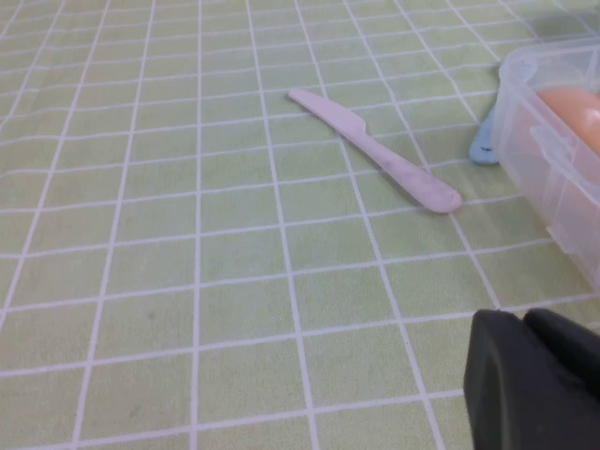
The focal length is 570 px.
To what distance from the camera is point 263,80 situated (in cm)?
47.2

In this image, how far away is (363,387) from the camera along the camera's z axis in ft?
0.825

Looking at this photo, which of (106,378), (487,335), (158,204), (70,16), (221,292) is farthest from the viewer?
(70,16)

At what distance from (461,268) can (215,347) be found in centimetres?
13.3

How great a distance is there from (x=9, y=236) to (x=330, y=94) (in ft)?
0.815

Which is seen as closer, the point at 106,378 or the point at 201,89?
the point at 106,378

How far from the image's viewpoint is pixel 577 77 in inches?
14.38

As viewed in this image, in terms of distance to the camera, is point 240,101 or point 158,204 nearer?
point 158,204

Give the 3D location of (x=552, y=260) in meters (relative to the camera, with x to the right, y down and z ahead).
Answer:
(0.131, 0.015, 0.300)

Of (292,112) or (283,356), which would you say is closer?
(283,356)

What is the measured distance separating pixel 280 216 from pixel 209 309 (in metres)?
0.079

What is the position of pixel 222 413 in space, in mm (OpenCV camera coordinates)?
(-34, 79, 246)

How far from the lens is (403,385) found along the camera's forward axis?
0.251 m

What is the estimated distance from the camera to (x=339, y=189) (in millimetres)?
357

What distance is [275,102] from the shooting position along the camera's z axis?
443mm

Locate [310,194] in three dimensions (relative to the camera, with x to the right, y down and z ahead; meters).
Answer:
(0.005, -0.023, 0.355)

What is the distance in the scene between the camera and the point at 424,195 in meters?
0.340

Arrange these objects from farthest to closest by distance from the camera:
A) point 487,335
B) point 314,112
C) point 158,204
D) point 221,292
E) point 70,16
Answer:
point 70,16, point 314,112, point 158,204, point 221,292, point 487,335

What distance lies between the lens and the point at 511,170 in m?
0.346

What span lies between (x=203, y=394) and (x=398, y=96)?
280 mm

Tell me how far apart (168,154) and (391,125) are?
159 millimetres

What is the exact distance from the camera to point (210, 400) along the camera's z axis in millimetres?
252
